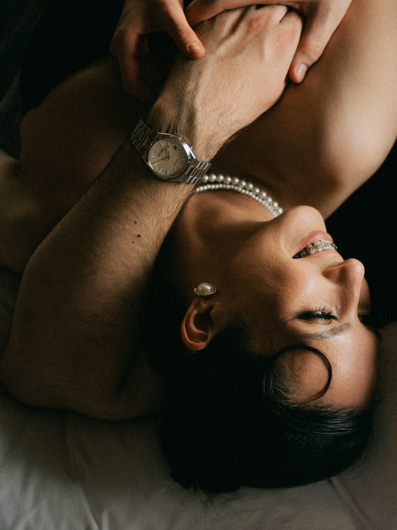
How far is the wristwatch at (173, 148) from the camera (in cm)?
101.0
